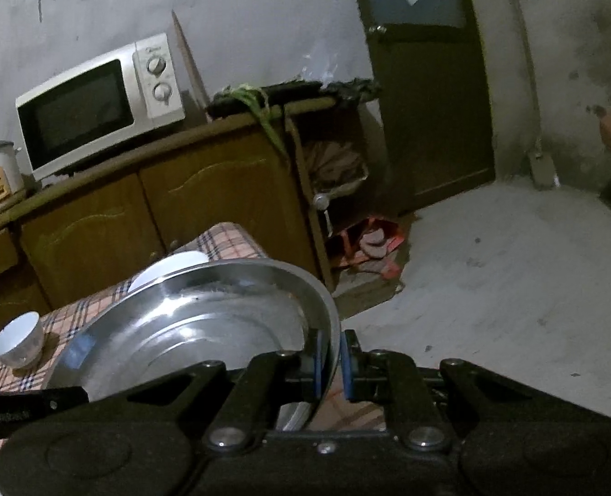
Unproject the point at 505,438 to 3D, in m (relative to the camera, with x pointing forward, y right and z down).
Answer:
(0.047, 0.036, 0.035)

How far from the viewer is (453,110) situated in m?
1.633

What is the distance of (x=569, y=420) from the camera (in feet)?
0.153

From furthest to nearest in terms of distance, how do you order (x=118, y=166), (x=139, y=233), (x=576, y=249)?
1. (x=576, y=249)
2. (x=139, y=233)
3. (x=118, y=166)

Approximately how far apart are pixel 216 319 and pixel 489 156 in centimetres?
210.4

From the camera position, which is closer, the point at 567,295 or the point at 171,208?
the point at 171,208

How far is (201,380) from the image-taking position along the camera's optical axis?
0.079 metres

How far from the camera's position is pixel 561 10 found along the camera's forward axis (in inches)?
45.92

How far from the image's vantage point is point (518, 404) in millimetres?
57

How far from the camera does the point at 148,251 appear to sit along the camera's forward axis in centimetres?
79.4

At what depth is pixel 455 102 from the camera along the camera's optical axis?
5.319 feet

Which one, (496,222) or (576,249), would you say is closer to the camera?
(576,249)

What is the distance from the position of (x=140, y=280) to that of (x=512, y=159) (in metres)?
2.160

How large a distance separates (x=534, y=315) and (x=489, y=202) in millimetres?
945

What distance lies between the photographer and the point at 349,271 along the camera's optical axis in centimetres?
115.0

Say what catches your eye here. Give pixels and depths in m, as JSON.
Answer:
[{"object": "dark door", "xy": [421, 87], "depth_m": 1.508}, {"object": "microwave", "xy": [97, 106], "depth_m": 0.697}, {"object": "wooden cabinet", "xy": [197, 206], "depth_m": 0.805}, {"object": "bare concrete floor", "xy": [508, 279], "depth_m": 1.055}]

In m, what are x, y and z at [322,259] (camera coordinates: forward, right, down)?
(1.012, 0.049, 0.035)

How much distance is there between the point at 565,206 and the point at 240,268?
1.839m
